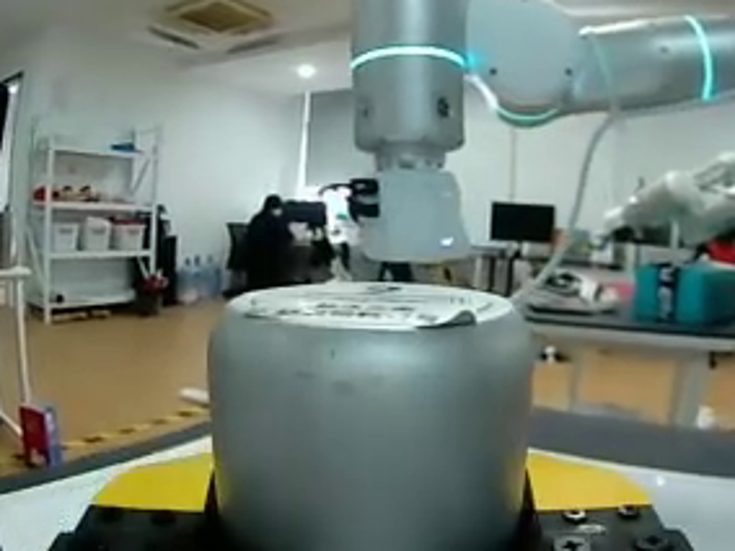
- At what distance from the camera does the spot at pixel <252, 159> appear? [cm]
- Maybe 568.5 centimetres.
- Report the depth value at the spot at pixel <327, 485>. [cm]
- Approximately 7.0 centimetres.
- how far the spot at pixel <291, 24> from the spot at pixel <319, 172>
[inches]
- It's about 73.5 inches.
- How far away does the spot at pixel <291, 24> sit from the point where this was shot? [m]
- Estimated at 4.222 metres.
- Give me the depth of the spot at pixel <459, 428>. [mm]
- The depth is 71 millimetres.
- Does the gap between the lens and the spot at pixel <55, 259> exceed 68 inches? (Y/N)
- Y
